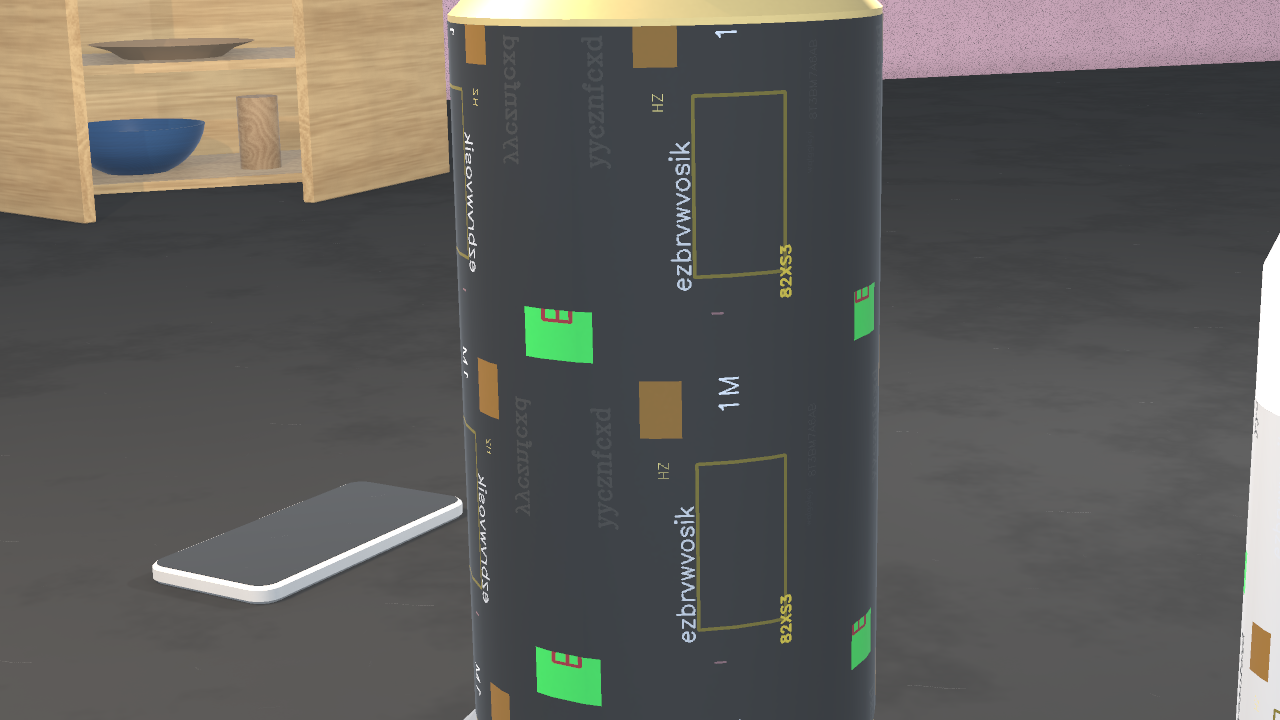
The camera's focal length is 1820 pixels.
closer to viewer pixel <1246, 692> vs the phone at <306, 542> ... pixel <1246, 692>
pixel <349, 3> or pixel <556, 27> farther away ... pixel <349, 3>
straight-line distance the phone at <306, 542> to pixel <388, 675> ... 0.149 metres
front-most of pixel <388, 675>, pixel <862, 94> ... pixel <862, 94>
